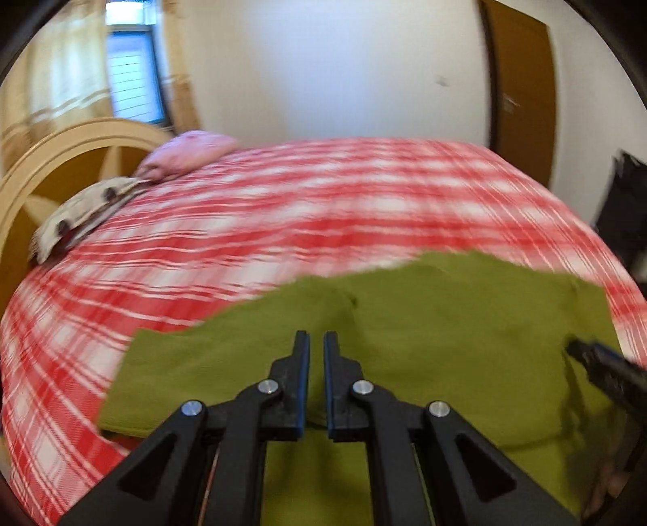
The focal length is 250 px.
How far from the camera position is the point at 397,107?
1617 mm

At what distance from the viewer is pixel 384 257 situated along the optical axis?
29.2cm

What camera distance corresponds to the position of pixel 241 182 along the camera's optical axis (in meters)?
0.659

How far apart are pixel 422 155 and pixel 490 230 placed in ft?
1.703

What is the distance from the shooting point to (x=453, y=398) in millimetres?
142

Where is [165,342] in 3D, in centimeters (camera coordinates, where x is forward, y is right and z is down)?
(20.6, -14.9, 6.6)

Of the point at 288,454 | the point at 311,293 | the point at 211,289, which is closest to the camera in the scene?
the point at 288,454

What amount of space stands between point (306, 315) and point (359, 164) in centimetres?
57.7

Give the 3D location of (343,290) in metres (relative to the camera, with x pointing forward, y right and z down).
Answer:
(0.242, 0.027, 0.015)

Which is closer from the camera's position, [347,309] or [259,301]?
[347,309]

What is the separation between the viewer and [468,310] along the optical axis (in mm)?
200

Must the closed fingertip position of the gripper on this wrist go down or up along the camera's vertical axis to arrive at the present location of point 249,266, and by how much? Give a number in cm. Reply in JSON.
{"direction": "up", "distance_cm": 4.7}

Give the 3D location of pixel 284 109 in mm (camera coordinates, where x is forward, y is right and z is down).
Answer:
(1744, -267, -1410)

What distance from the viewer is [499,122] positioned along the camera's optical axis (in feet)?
4.424

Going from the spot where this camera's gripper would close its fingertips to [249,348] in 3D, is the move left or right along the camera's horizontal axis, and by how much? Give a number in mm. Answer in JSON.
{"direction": "left", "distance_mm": 58}

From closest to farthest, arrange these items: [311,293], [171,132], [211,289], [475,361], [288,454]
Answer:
[288,454] → [475,361] → [311,293] → [211,289] → [171,132]

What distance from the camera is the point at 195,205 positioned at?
552mm

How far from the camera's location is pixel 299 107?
1.729m

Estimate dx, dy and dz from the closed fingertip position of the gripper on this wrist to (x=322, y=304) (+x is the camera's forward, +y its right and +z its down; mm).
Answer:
(100, 6, -8)

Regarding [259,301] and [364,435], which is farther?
[259,301]

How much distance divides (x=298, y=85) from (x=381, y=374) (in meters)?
2.197

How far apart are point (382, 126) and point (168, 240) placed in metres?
1.953

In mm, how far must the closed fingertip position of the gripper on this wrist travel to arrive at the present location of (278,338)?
83

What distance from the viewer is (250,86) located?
5.314 feet

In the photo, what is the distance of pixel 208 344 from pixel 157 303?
143 mm

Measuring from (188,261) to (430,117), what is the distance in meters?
2.143
